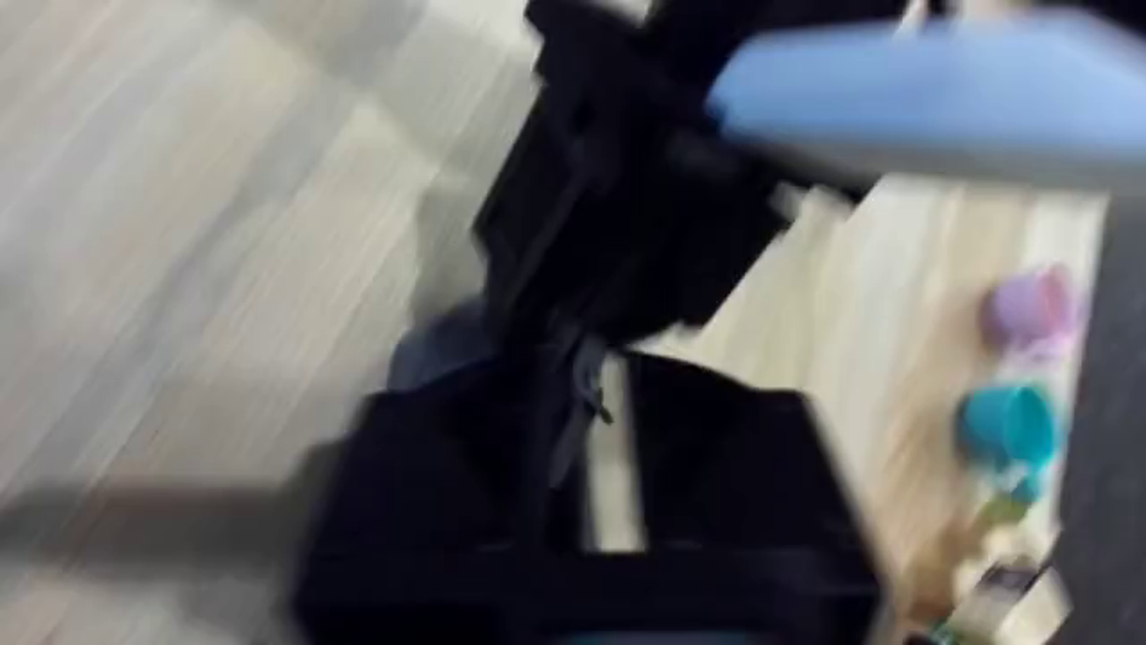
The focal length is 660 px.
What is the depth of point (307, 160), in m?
0.289
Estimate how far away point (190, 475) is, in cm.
25.2
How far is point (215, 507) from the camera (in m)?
0.253
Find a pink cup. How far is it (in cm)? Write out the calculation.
Location: (1032, 301)
Endpoints: (1019, 274), (1046, 357)
Size in the image = sqrt((1046 - 1019)^2 + (357 - 274)^2) = 87 px
True size ≈ 6.0 cm
Depth = focal length * true size / size in the image = 660 * 6.0 / 87 = 45.5 cm
